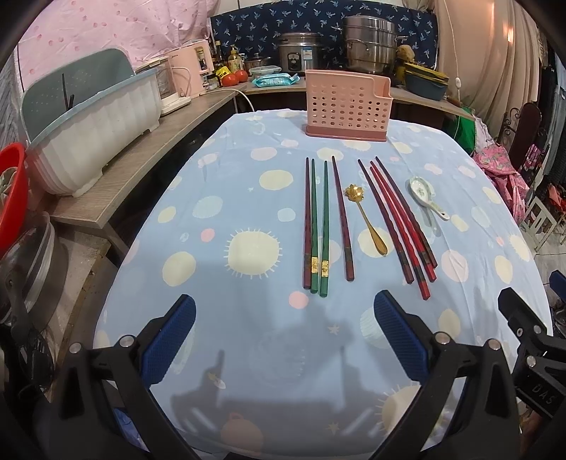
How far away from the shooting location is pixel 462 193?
11.66 inches

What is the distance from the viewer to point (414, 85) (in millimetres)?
708

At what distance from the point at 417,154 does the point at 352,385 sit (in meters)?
0.446

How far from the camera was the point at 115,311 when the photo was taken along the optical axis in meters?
0.199

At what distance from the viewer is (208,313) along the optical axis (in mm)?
200

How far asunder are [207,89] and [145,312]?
103.1cm

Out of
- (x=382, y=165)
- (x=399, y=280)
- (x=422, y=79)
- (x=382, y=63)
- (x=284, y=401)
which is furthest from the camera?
(x=382, y=63)

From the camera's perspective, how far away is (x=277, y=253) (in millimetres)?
244

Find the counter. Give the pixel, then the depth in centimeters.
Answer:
(177, 122), 49.5 centimeters

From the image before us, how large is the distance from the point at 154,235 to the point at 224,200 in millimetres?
117

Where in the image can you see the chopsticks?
(314,226)

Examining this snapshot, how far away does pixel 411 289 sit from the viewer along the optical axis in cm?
19.9

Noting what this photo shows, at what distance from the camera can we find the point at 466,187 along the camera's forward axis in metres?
0.308

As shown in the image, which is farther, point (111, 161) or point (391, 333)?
point (111, 161)

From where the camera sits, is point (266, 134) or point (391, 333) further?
point (266, 134)

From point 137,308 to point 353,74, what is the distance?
0.563 meters

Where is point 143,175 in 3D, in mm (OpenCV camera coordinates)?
(-264, -102, 341)

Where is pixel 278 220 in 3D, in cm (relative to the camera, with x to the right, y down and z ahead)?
(-0.6, -1.2, 27.7)

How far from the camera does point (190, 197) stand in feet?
1.062

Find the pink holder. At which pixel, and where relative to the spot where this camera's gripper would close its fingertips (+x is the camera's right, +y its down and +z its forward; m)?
(348, 103), offset (0.132, -0.290, 0.242)
